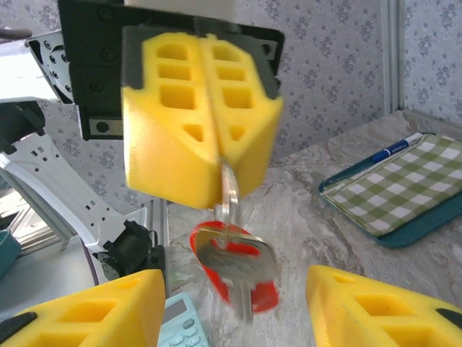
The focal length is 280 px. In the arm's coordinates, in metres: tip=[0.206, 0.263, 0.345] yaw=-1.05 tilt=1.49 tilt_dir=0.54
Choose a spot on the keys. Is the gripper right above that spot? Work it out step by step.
Keys: at (242, 264)
Going straight down, the gripper lands at: (235, 280)
Gap right in the image ≈ 0.005 m
Gap up in the image ≈ -0.005 m (as if seen from straight overhead; perspective puts the point's pixel above the landing spot)
Image right, in the arm's axes = (cos(yaw), sin(yaw)) = (cos(-1.05), sin(-1.05)) = (0.498, -0.867)
Image up, in the arm's axes = (-sin(yaw), cos(yaw)) = (0.867, 0.498)
Move = gap right · image right + gap up · image up = 0.005 · (0.498, -0.867) + (-0.005) · (0.867, 0.498) = (-0.002, -0.007) m
Goal = tip + move = (0.206, 0.263) + (-0.002, -0.007) = (0.204, 0.256) m
Distance to move = √((-0.002)² + (-0.007)²) = 0.007 m
Lined up (within 0.02 m)? 0.007 < 0.02, so yes
